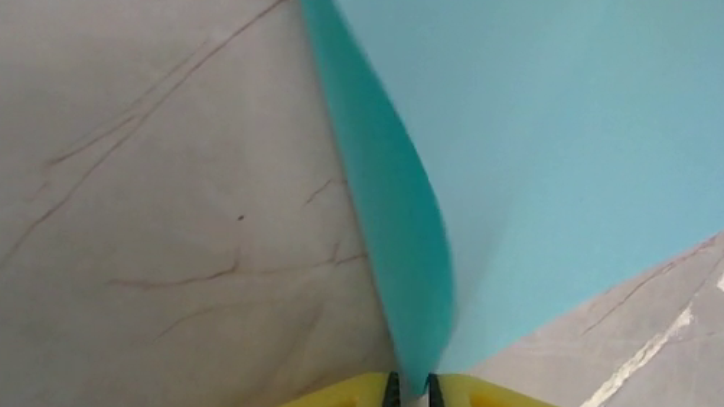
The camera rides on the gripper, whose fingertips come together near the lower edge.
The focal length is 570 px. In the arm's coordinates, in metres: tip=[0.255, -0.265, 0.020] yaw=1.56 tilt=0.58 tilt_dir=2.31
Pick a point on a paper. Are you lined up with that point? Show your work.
Paper: at (540, 81)
Where the gripper would land: (405, 395)
Error right in the image ≈ 0.025 m
Error up in the image ≈ 0.053 m
Image right, in the arm's axes = (cos(yaw), sin(yaw)) = (cos(1.56), sin(1.56)) = (0.011, 1.000)
Image up, in the arm's axes = (-sin(yaw), cos(yaw)) = (-1.000, 0.011)
Move = error right * image right + error up * image up = 0.025 * (0.011, 1.000) + 0.053 * (-1.000, 0.011) = (-0.053, 0.026) m
Target = tip + move = (0.255, -0.265) + (-0.053, 0.026) = (0.202, -0.239) m
Distance to move = sqrt((-0.053)^2 + 0.026^2) = 0.059 m
Lined up (within 0.02 m)? 0.059 >= 0.02, so no
